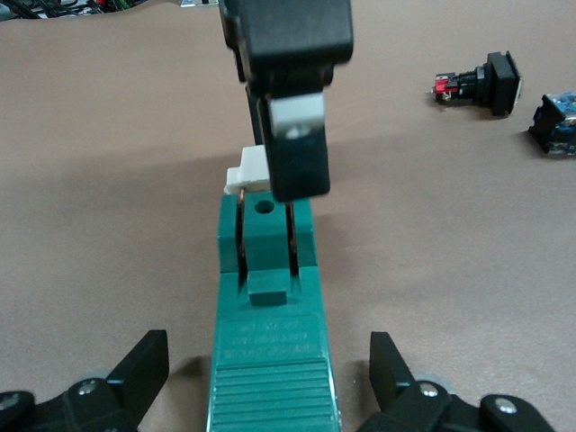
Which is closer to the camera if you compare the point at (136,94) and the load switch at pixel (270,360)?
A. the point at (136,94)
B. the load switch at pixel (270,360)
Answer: B
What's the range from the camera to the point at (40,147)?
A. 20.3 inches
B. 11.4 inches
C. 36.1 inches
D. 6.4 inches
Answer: B
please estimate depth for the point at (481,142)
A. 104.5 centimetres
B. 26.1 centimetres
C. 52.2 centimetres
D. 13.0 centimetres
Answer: B
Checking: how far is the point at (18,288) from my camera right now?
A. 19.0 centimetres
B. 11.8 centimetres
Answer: A
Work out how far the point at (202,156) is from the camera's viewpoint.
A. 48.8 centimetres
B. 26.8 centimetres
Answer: B
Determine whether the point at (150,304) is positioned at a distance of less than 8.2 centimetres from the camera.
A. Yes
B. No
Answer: B
